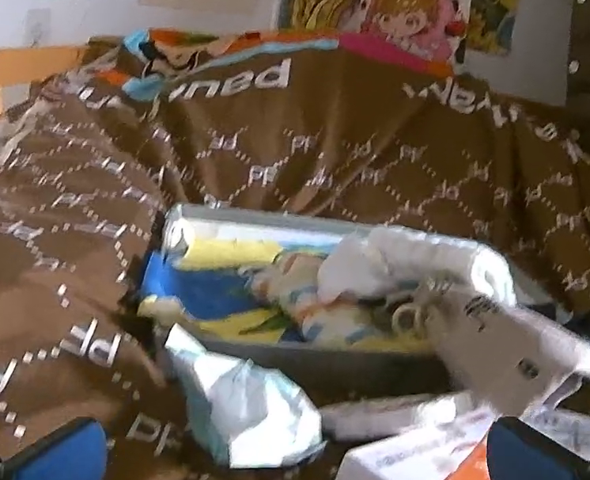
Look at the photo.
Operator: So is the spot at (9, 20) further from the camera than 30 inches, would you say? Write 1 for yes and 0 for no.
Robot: 1
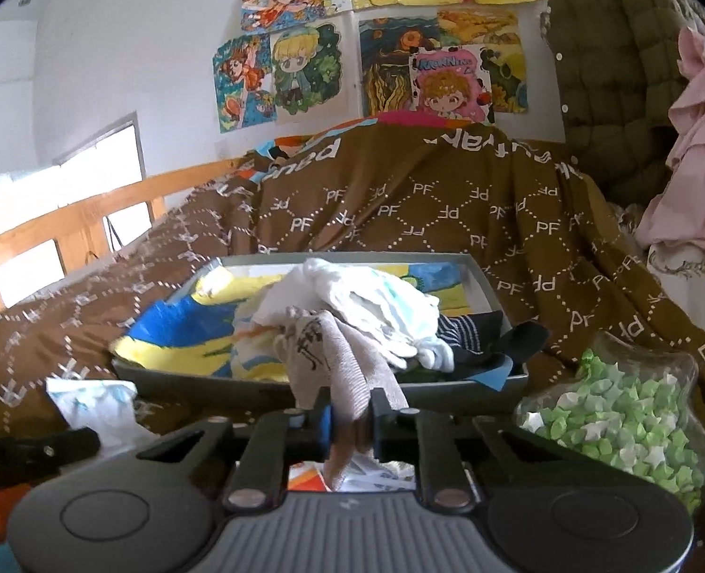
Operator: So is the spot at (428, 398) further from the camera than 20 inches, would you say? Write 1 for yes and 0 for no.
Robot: 0
